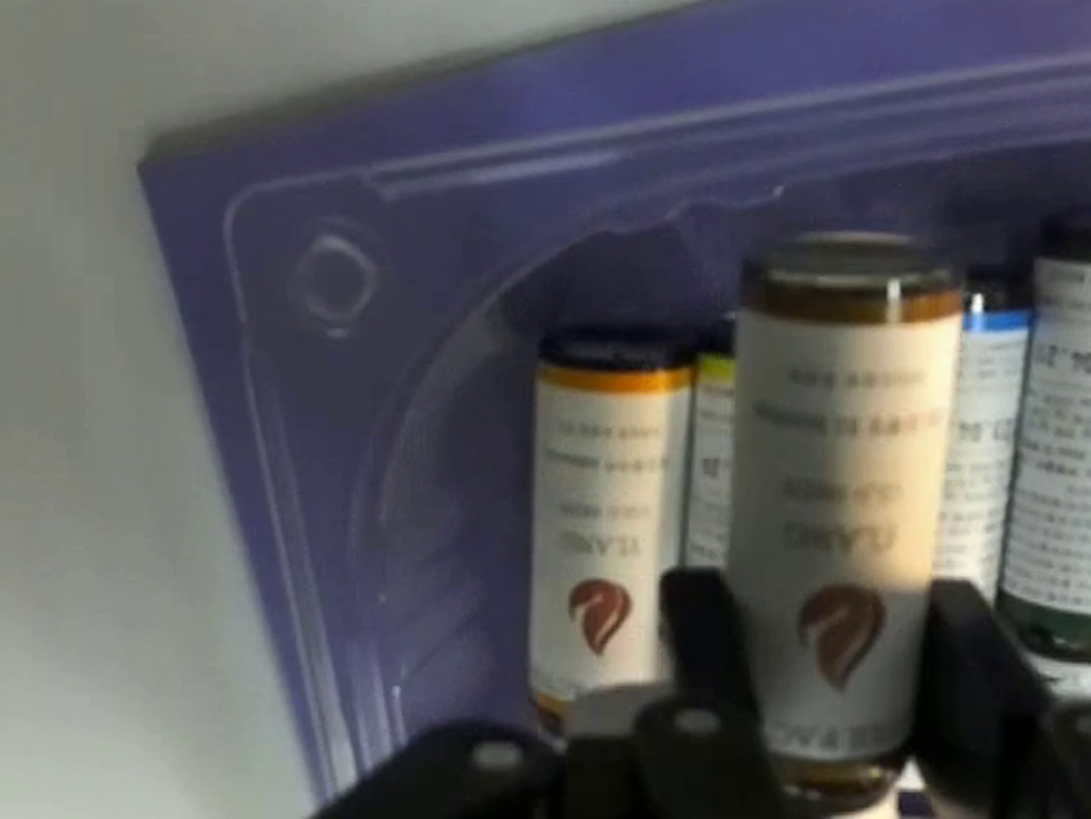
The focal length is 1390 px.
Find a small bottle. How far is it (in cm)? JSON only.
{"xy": [843, 469], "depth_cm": 16.2}
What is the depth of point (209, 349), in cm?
24.1
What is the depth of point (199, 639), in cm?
25.5
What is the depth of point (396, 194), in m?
0.229
